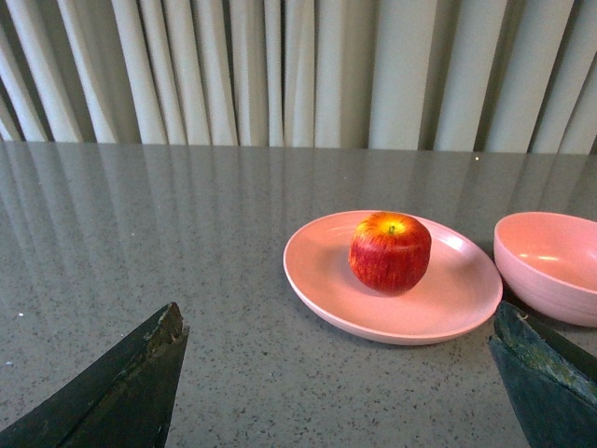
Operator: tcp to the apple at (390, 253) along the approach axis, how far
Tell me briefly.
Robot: Approximately 17.4 cm.
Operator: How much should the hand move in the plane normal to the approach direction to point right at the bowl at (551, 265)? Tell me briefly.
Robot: Move 24.8 cm right and 14.9 cm down.
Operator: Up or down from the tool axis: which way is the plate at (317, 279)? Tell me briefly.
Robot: Move down.
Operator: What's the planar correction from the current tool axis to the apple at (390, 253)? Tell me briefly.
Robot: The gripper should go 6.6 cm right and 9.8 cm down.
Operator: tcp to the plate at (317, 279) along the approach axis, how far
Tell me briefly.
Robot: Approximately 20.2 cm.
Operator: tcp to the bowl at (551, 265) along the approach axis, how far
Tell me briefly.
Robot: Approximately 22.7 cm.
